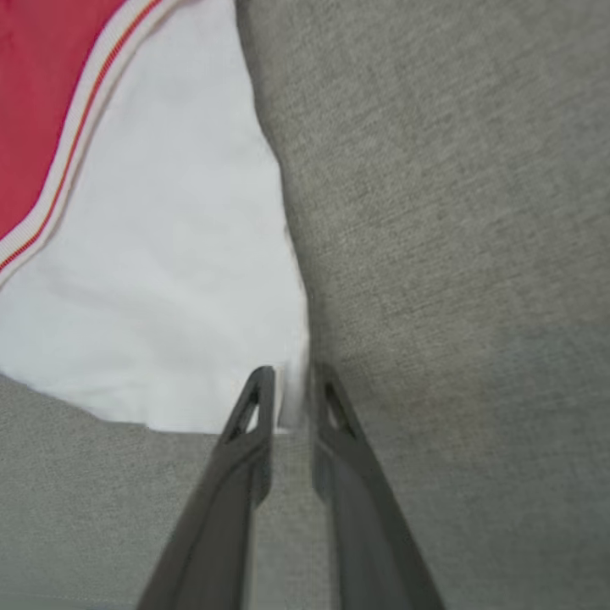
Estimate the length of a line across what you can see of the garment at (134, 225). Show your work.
Actual size ≈ 12.1 cm
Endpoints: (121, 80), (154, 428)
Size in pixels = √((154 − 121)² + (428 − 80)²) = 350 px
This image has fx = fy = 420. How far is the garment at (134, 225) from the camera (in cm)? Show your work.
Depth = focal length × actual size ÷ size in pixels = 420 × 12.1 ÷ 350 = 14.5 cm
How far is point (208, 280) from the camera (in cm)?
13.7
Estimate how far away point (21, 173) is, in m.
0.171
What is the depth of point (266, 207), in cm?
12.6
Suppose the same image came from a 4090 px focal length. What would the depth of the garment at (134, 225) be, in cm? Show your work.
Depth = focal length × actual size ÷ size in pixels = 4090 × 12.1 ÷ 350 = 141.4 cm
